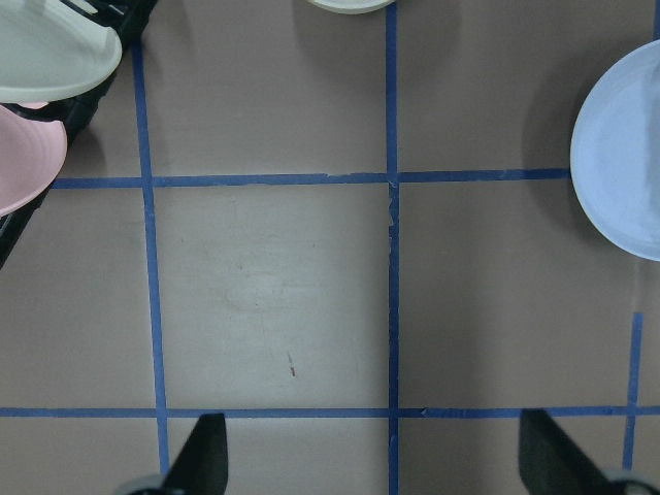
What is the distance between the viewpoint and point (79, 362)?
479 mm

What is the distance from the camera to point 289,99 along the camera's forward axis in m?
0.457

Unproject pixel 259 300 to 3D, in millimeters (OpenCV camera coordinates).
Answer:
(-75, 54, 477)

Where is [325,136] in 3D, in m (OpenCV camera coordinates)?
(-0.009, -0.107, 0.462)

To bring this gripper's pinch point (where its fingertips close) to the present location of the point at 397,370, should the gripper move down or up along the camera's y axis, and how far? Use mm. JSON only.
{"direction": "down", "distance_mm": 68}

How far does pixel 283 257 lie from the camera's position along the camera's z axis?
473 mm

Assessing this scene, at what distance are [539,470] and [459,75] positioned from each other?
402 mm

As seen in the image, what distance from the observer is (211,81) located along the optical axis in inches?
17.90

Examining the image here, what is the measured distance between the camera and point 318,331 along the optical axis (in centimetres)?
48.1

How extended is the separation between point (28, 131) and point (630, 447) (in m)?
0.661

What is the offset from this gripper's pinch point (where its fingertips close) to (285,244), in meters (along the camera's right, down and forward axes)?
(-0.061, -0.060, 0.311)

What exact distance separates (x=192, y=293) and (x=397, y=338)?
0.691 ft

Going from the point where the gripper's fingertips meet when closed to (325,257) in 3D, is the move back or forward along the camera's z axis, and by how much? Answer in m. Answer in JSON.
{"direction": "forward", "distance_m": 0.313}

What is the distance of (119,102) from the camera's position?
0.455 metres

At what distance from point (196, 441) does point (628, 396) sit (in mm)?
512

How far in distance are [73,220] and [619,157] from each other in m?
0.538

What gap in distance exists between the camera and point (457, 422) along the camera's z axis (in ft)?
1.617

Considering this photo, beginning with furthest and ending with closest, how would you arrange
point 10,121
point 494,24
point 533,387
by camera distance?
point 533,387 → point 494,24 → point 10,121

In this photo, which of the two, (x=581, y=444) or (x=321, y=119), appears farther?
(x=581, y=444)

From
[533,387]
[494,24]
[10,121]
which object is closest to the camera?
[10,121]

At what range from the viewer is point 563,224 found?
1.557ft

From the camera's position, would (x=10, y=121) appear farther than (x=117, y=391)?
No

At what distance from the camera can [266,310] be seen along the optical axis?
47.8cm

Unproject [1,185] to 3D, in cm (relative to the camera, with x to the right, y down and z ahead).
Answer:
(-28.3, -5.2, 40.3)

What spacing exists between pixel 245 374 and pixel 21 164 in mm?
280

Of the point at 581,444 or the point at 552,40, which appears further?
the point at 581,444

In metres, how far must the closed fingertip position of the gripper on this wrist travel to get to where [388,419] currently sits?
0.354
